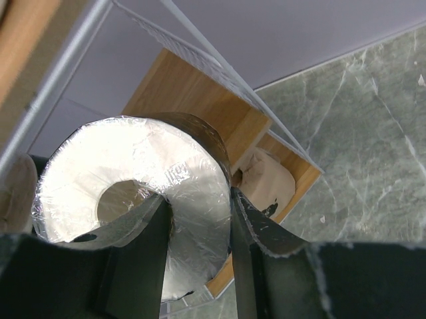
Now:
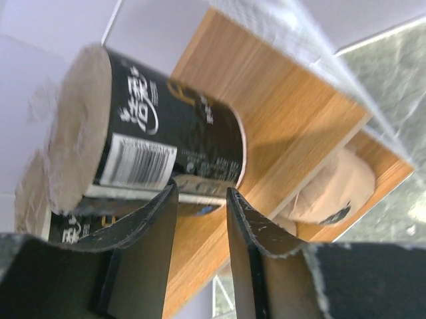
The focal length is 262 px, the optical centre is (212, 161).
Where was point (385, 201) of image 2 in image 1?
[304, 199]
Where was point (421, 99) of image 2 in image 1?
[322, 121]
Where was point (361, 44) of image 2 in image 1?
[280, 81]
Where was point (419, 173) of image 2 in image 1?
[324, 176]
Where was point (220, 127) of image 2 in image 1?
moved
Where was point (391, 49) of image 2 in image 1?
[300, 85]
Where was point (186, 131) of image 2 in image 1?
moved
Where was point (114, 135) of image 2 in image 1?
moved
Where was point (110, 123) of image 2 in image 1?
moved
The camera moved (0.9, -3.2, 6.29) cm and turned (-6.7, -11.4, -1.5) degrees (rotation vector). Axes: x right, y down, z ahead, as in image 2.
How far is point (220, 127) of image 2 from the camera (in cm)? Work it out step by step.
Same point in image 1: it moved, so can't triangulate
Estimated depth ≈ 17.1 cm
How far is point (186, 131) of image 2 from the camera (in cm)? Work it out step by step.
Same point in image 1: it moved, so can't triangulate
Estimated depth ≈ 14.7 cm
